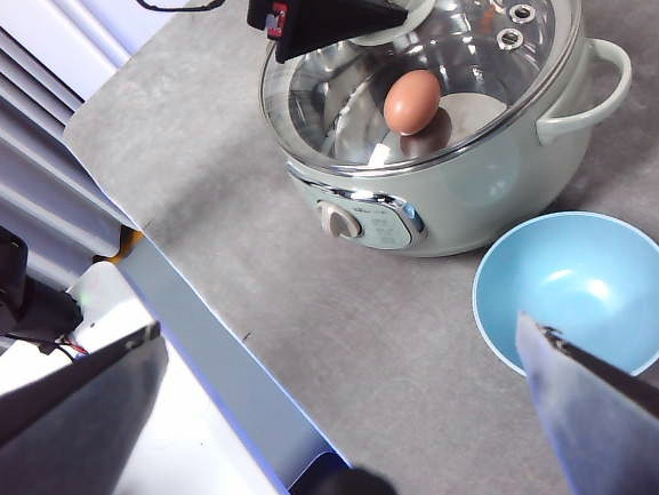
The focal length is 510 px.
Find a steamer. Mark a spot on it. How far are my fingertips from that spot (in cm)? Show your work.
Where the fingertips would meet: pixel (346, 335), depth ≈ 13.4 cm
Steamer: pixel (487, 191), depth ≈ 34.5 cm
Forward = object depth - fingertip depth = 34.5 - 13.4 = 21.1 cm
Right of the fingertips ≈ 9.4 cm
Down from the fingertips ≈ -5.6 cm
Total distance = √(forward² + right² + down²) = √(21.1² + 9.4² + (-5.6)²) = 23.8 cm
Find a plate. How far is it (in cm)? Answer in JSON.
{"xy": [578, 290], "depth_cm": 37.0}
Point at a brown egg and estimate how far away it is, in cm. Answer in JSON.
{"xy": [411, 101], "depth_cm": 41.9}
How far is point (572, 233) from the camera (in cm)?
35.9
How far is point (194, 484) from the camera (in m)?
0.428
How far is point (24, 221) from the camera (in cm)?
148.6
